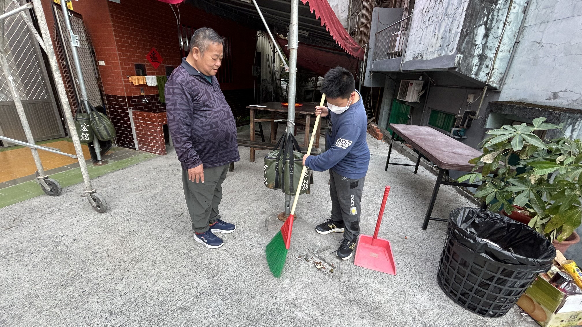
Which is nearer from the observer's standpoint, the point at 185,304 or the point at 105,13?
the point at 185,304

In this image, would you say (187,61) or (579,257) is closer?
(187,61)

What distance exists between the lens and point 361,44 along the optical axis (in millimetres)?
9852

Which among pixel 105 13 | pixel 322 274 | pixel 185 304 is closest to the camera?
pixel 185 304

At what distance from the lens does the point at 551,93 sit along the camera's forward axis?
9.74 ft

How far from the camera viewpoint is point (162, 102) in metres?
5.45

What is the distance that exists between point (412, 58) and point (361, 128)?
419 centimetres

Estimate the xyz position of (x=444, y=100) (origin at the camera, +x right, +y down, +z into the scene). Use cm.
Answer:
(335, -137, 528)

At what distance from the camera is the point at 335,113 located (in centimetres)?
219

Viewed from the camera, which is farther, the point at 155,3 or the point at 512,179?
the point at 155,3

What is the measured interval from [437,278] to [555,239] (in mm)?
975

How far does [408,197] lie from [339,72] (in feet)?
8.75

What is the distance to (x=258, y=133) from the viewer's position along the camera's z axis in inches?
276

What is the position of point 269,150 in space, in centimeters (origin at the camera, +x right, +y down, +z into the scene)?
(-51, -30, 560)

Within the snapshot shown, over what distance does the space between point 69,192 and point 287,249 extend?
3.28 metres

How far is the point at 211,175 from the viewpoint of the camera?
2287 millimetres

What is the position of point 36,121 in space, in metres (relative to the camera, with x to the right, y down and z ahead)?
(-5.46, -0.90, 5.20)

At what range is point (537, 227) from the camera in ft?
6.61

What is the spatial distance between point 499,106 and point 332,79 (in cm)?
330

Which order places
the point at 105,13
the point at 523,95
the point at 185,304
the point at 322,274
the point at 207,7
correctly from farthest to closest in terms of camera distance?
the point at 207,7 → the point at 105,13 → the point at 523,95 → the point at 322,274 → the point at 185,304

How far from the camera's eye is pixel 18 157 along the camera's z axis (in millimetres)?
4480

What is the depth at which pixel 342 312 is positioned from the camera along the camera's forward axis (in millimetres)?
1874

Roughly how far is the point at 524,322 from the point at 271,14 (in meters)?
6.13
